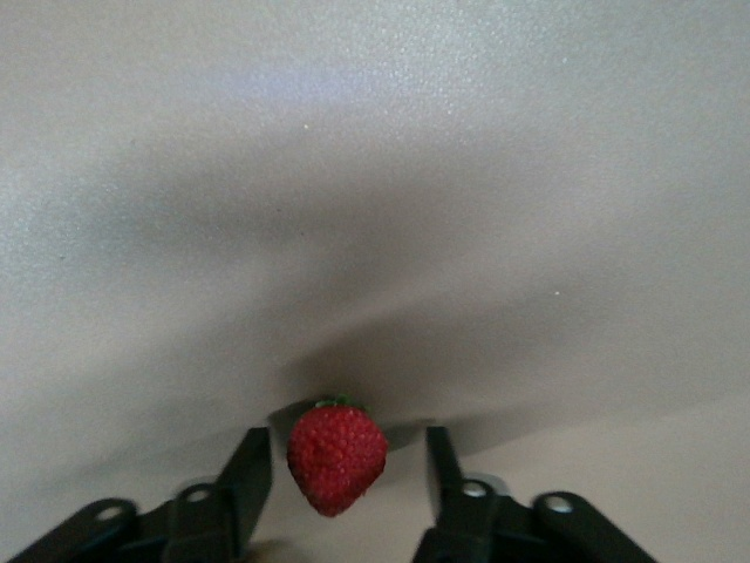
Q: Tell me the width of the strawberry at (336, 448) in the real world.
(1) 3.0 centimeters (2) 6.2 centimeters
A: 1
